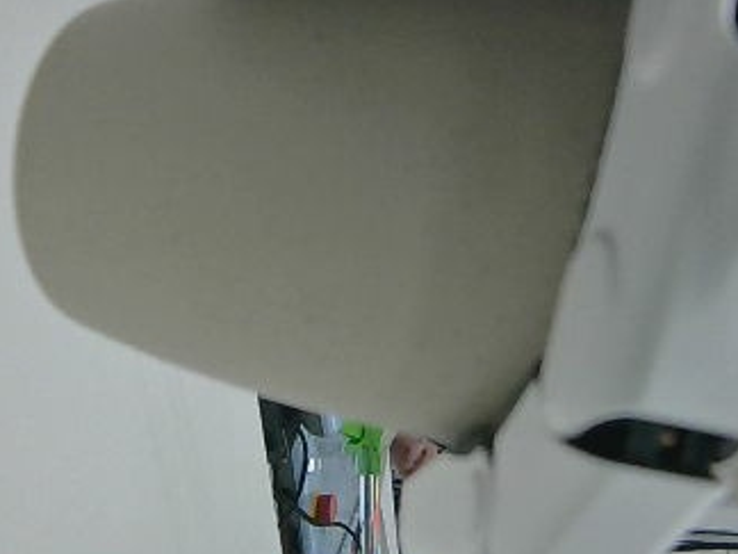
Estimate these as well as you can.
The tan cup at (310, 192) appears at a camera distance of 11cm.
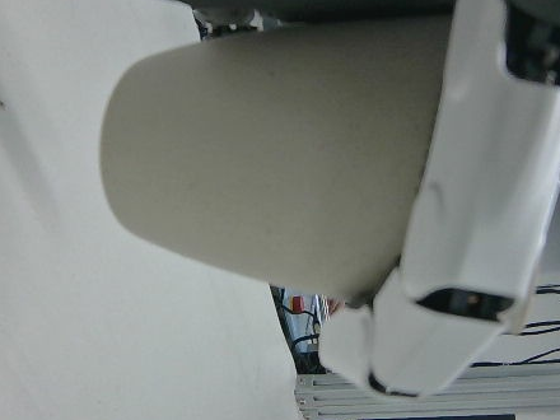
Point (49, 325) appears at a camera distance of 32cm.
